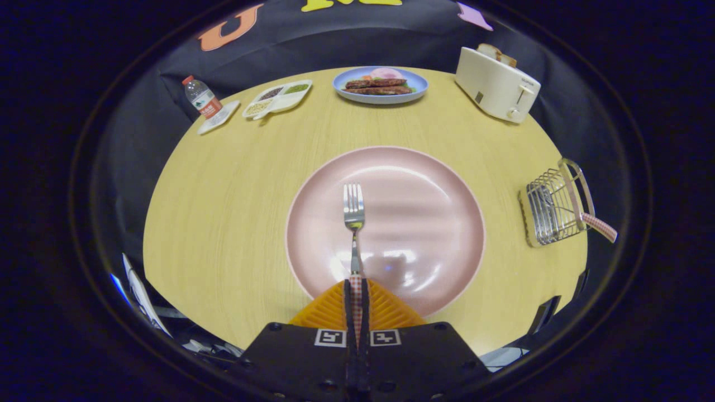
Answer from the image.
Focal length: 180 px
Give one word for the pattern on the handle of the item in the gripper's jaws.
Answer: Checkered
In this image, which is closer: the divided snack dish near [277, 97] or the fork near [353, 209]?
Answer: It's the fork.
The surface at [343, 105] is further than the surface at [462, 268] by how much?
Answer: Around 5.6 in deeper.
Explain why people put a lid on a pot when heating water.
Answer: A lid traps heat and steam, so the water boils faster.
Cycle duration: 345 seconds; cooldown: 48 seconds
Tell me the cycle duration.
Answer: The cycle duration is 345 seconds.
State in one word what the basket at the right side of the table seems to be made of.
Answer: Metal
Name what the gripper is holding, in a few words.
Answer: a fork
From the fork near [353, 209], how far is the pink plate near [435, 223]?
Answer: 3.6 in or so.
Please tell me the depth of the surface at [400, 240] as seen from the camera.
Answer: Estimated at 7.0 in.
